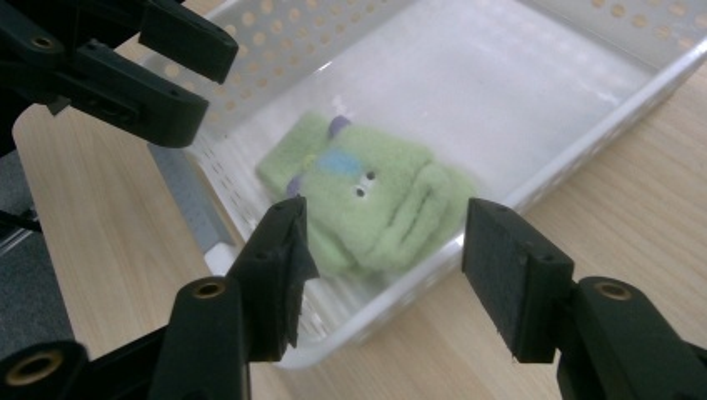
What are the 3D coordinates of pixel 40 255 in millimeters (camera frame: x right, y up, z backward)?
(-995, -179, -1147)

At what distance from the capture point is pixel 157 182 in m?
0.285

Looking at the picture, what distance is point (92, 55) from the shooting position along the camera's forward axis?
11.4 centimetres

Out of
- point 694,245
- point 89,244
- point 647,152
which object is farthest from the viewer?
point 89,244

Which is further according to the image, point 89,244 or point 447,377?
point 89,244

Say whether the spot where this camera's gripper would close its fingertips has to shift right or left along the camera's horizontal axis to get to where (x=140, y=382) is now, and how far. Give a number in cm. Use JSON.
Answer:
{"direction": "left", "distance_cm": 4.4}

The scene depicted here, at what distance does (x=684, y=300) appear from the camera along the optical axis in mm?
178

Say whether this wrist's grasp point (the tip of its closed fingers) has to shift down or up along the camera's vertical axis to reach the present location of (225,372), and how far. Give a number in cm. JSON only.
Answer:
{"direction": "down", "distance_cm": 1.7}

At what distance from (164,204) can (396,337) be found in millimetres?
197

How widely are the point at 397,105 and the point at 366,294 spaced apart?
0.137 metres

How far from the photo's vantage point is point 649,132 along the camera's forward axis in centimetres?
21.5

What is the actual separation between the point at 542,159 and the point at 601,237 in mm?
56

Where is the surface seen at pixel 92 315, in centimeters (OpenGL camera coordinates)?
(-18.0, -8.1, -24.9)

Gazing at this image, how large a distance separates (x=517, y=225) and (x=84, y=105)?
0.139m

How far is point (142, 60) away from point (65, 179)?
16.3cm

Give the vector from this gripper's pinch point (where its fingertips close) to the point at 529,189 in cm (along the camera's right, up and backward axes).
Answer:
(5.8, 1.1, -2.3)

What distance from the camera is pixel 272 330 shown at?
0.234 ft

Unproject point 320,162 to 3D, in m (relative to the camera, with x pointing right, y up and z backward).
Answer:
(-0.017, 0.020, -0.200)

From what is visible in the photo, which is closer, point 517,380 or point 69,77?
point 69,77

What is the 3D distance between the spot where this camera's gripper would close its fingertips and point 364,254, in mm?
70

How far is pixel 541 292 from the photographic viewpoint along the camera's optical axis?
72mm

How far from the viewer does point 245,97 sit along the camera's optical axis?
0.279 metres

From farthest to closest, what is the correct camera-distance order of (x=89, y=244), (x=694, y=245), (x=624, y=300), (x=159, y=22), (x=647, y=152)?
(x=89, y=244) > (x=647, y=152) > (x=694, y=245) > (x=159, y=22) > (x=624, y=300)

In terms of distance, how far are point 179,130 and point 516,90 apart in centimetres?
21.6

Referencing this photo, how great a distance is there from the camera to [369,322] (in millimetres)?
128

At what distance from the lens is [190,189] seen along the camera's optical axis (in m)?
0.172

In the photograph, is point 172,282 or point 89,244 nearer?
point 172,282
